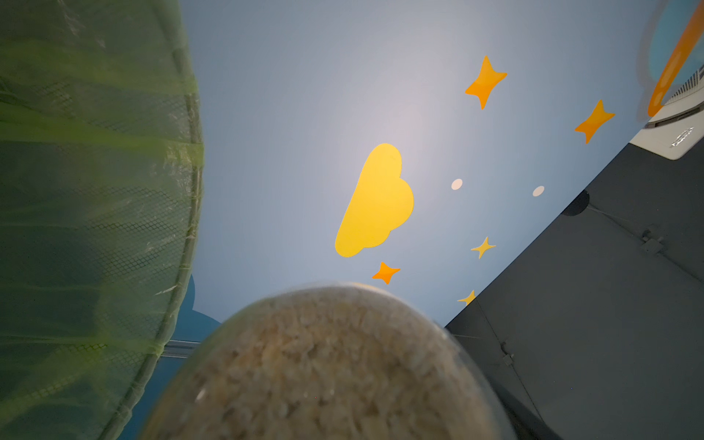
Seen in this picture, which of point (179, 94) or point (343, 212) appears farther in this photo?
point (343, 212)

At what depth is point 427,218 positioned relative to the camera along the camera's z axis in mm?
510

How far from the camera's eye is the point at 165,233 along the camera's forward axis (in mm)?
210

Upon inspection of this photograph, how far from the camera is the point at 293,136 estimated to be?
0.39 m

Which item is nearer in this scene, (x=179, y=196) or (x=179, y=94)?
(x=179, y=94)

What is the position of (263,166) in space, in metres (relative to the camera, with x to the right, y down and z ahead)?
(-0.141, -0.112, 0.414)

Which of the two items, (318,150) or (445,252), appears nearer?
(318,150)

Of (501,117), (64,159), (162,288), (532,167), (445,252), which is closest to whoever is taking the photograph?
(64,159)

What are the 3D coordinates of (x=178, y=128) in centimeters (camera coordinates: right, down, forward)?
(-13.0, -7.8, 18.9)

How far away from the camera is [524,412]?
7.0 centimetres

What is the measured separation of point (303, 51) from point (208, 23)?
11.5 centimetres

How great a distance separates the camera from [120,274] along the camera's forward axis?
0.646 ft

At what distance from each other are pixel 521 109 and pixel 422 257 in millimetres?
315

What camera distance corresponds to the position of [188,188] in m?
0.22

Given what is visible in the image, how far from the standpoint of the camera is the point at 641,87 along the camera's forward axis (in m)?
0.39

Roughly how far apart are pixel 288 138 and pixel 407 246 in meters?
0.33

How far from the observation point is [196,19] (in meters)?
0.30

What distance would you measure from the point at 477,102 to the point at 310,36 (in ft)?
0.86

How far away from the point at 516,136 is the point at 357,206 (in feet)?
0.97

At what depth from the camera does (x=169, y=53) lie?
151 mm

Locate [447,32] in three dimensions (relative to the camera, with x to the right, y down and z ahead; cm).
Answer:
(13.2, -25.4, 32.5)

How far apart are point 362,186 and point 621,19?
0.41 m

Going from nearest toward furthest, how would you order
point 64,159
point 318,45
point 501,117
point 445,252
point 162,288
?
point 64,159
point 162,288
point 318,45
point 501,117
point 445,252
